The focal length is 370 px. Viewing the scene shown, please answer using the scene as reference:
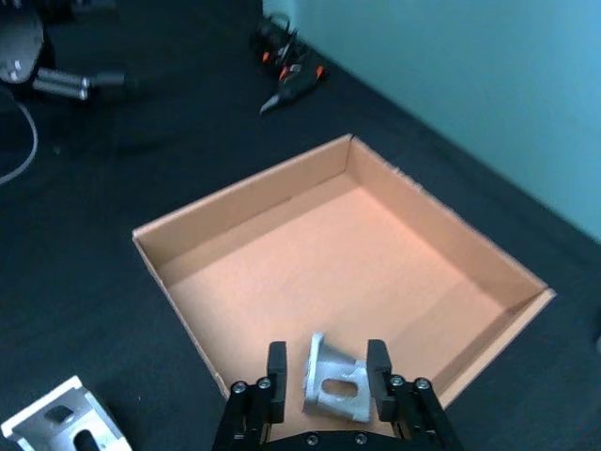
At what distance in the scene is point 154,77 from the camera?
0.451 metres

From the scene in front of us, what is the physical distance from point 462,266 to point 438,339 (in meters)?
0.067

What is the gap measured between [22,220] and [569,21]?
26.59 inches

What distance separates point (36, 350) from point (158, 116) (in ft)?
0.850

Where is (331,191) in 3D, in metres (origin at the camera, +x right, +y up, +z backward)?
(0.029, 0.032, -0.344)

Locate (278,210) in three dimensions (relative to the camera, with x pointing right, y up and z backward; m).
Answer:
(-0.019, 0.013, -0.323)

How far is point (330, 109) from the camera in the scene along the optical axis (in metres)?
0.428

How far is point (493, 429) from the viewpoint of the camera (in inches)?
8.82

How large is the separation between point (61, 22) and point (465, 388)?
40.6cm

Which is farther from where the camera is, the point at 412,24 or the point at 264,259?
the point at 412,24

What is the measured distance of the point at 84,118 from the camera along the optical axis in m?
0.388

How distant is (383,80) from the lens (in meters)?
0.815

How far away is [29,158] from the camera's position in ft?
1.128

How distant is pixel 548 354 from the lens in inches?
10.12

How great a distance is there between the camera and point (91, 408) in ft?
0.676

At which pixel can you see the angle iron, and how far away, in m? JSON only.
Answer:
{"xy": [333, 387], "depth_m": 0.229}

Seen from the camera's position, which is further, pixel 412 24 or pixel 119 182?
pixel 412 24

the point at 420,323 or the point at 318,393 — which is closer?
the point at 318,393
